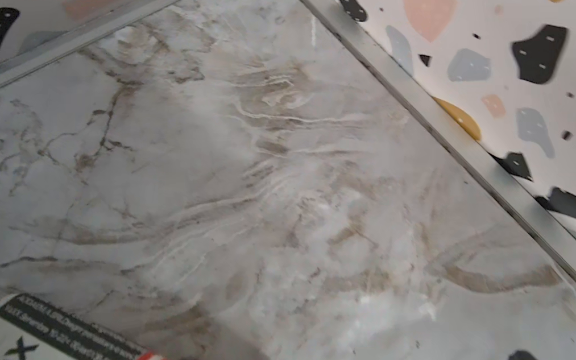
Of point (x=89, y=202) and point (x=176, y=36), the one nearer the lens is point (x=89, y=202).
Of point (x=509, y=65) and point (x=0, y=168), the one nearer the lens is point (x=509, y=65).
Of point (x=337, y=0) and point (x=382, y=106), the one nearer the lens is point (x=382, y=106).
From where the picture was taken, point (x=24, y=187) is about 27 cm away.
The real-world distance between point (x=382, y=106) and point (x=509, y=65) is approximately 10 cm.
